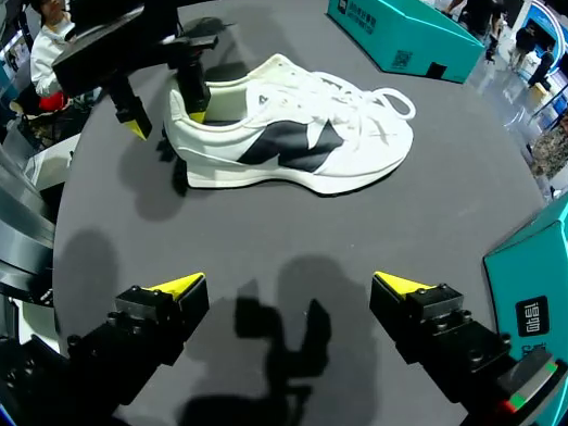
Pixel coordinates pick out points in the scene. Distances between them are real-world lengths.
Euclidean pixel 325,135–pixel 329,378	24.8 cm.
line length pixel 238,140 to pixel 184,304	15.8 cm.
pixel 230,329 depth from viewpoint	20.3 cm.
